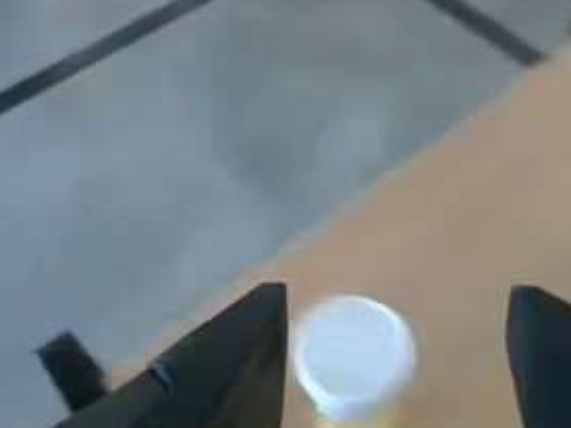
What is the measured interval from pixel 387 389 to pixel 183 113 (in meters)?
1.533

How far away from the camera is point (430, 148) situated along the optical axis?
0.263 metres

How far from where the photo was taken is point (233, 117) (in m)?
1.607

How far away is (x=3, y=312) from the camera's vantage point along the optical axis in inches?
54.45

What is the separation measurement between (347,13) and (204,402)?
1804 millimetres

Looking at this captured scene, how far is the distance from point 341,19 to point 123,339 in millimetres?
989

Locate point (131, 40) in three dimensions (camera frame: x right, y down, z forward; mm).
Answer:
(-399, -458, 1806)

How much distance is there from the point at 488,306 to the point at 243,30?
1.649 m

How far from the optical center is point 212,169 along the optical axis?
5.012 ft

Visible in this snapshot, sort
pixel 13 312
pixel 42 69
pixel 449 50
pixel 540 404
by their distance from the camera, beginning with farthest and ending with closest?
1. pixel 42 69
2. pixel 449 50
3. pixel 13 312
4. pixel 540 404

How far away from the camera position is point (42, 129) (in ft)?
5.423

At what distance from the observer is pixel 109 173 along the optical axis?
1554mm

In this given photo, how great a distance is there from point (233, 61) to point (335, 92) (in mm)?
285

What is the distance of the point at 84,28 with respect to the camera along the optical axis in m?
1.849

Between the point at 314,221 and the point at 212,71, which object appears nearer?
the point at 314,221

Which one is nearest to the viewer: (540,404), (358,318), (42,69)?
(540,404)

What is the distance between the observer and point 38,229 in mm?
1489

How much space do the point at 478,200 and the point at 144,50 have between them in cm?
164.3

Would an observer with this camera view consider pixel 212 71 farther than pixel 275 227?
Yes

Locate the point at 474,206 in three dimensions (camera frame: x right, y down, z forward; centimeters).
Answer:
(7.0, -0.3, 24.5)

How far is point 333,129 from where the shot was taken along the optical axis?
1.553 meters

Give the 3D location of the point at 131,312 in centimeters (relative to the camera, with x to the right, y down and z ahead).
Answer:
(-29.5, 19.1, 134.6)

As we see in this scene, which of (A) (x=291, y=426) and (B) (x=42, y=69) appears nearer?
(A) (x=291, y=426)
